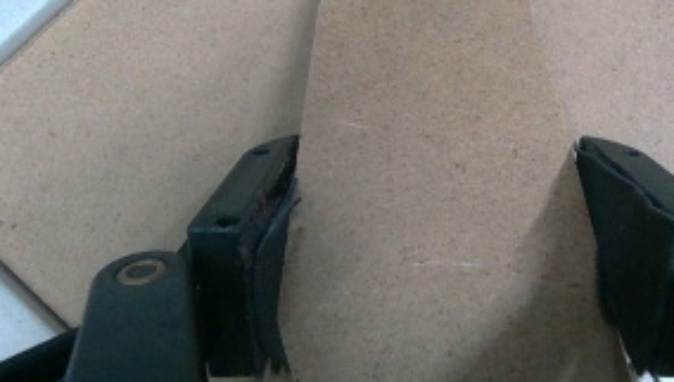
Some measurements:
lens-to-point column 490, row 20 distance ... 99 millimetres.
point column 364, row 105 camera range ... 94 millimetres.
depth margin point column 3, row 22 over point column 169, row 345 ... 99 millimetres.
